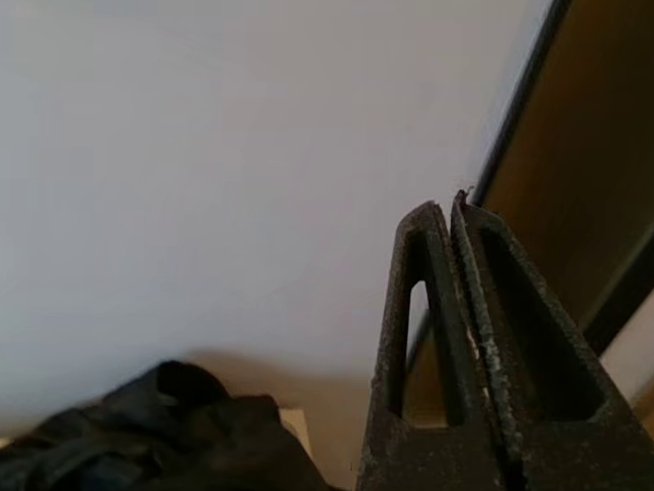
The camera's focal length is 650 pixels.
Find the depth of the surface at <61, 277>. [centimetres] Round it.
Around 58 centimetres.
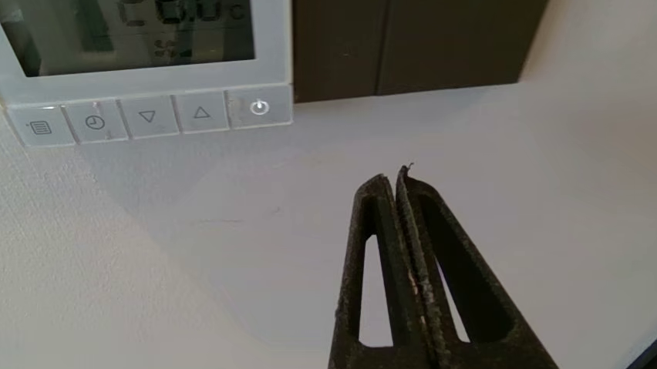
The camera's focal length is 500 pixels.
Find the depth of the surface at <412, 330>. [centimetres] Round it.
Around 8 centimetres.
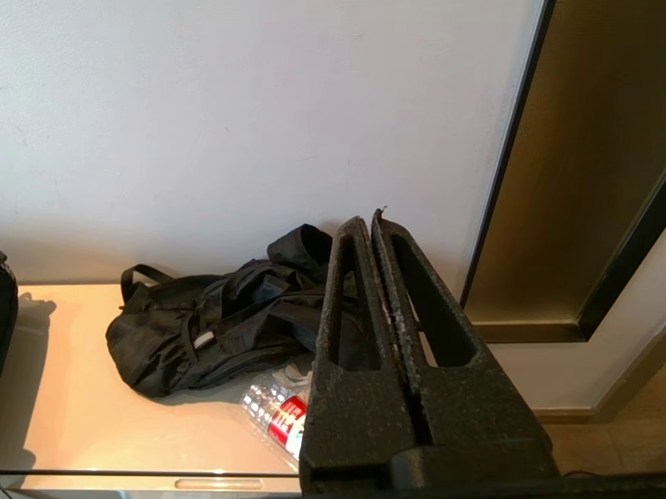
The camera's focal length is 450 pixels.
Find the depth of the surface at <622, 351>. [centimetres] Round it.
Around 113 centimetres.
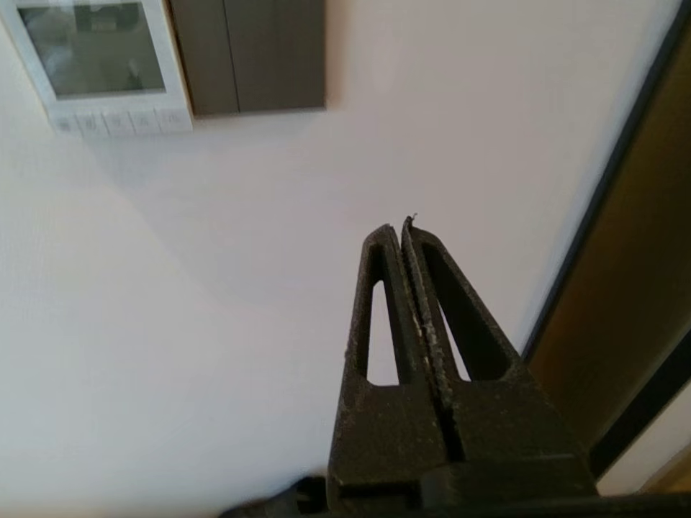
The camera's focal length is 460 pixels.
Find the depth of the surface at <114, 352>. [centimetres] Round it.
Around 44 centimetres.
